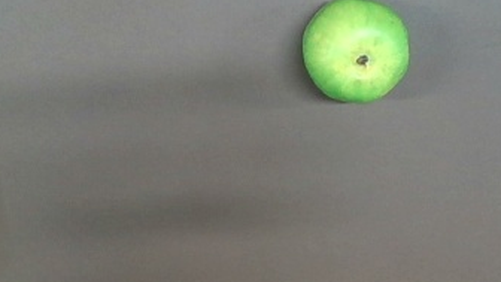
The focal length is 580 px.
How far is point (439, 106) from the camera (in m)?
0.475
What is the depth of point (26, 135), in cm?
49.9
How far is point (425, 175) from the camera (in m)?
0.497
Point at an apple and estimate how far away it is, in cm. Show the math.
Pixel: (357, 52)
Edge pixels: (303, 49), (409, 49)
Span in the image = 409 - 303 = 106 px
Real span ≈ 7.4 cm
Distance = focal length * real span / span in the image = 580 * 7.4 / 106 = 40.5 cm
